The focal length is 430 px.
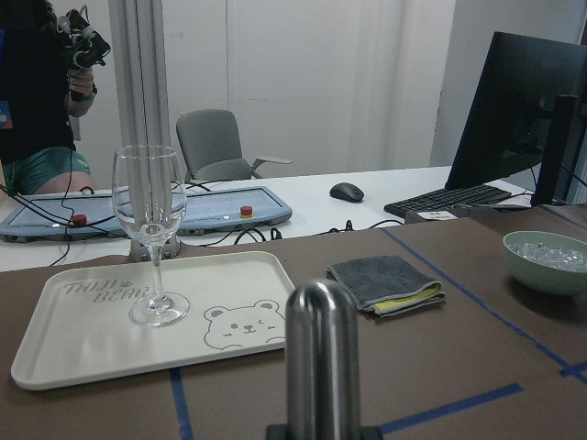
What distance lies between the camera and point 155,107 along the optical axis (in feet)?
1.816

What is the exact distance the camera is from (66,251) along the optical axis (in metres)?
0.890

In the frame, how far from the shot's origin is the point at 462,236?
2.547 feet

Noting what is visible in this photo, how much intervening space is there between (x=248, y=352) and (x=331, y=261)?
25.0cm

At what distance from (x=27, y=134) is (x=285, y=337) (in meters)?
1.558

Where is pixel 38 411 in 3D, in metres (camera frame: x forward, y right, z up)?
(0.372, -0.224, -0.166)

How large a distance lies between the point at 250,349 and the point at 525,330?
1.084 ft

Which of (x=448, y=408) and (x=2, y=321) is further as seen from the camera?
(x=2, y=321)

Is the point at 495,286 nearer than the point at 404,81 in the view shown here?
Yes

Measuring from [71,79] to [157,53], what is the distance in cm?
90.0

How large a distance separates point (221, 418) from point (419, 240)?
1.604ft

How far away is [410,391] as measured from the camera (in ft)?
1.350

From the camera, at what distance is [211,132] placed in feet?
6.656

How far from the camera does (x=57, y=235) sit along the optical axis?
0.915m

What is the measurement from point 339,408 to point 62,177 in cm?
147.1

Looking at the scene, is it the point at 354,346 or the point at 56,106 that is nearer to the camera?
the point at 354,346

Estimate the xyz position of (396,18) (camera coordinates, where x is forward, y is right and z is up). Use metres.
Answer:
(2.451, 0.590, 1.173)

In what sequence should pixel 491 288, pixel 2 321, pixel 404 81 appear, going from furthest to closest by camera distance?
pixel 404 81, pixel 491 288, pixel 2 321

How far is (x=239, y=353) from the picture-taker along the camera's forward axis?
445 millimetres

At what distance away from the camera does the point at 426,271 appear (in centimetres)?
64.2

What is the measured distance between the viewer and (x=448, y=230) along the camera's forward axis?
79.7 cm

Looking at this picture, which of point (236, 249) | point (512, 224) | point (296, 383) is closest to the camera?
point (296, 383)

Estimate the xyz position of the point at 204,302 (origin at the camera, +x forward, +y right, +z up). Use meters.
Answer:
(0.539, -0.112, -0.102)
